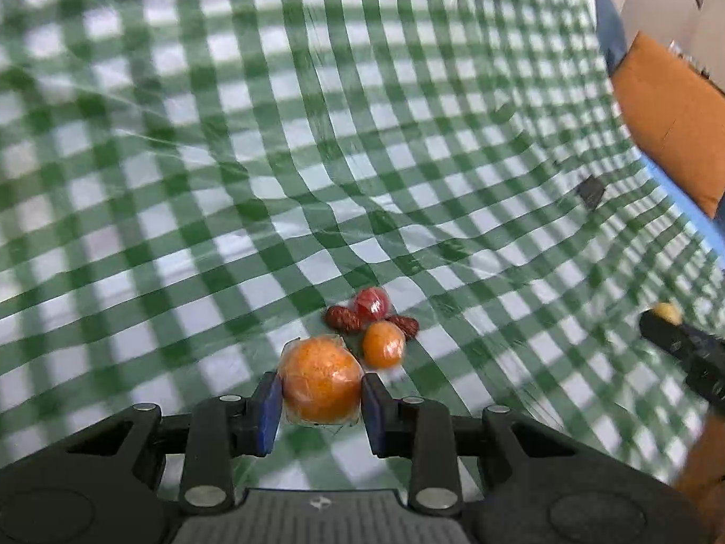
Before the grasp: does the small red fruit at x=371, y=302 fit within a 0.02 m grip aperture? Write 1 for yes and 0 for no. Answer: 0
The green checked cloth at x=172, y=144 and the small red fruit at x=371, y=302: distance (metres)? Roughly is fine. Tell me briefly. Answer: Roughly 0.26 m in a straight line.
